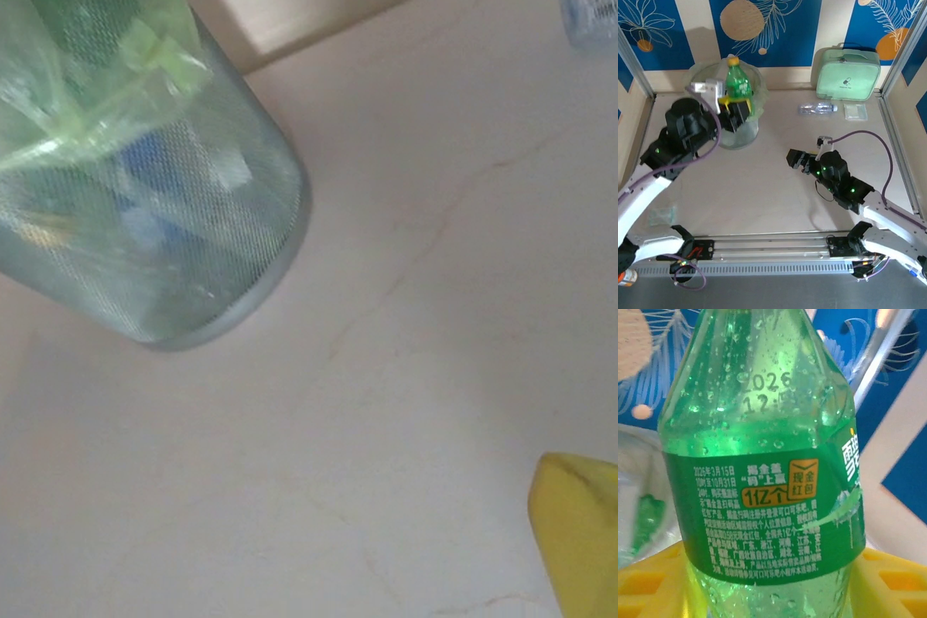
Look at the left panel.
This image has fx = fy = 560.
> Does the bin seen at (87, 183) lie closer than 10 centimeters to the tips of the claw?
No
